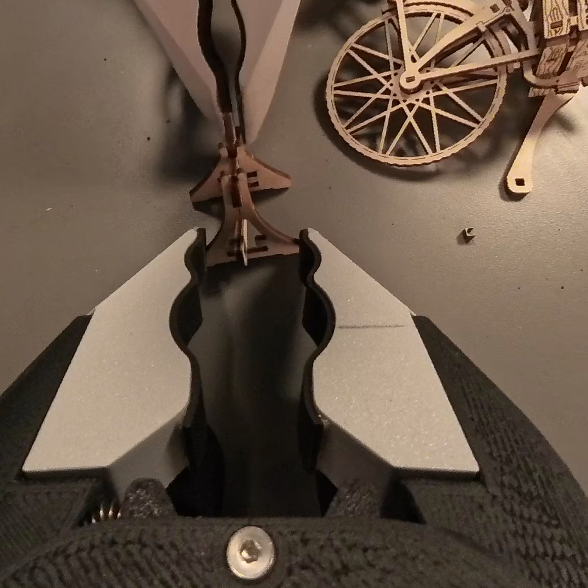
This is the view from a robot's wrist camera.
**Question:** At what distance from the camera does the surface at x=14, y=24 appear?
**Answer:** Around 7.0 in.

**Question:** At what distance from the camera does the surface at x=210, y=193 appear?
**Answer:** Around 6.1 in.

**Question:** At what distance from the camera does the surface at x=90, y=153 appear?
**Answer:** Around 6.4 in.

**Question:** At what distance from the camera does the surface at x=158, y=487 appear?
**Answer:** Around 2.4 in.

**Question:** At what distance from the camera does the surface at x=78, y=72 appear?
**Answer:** Around 6.8 in.

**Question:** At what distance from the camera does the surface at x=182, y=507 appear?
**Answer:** Around 5.2 in.

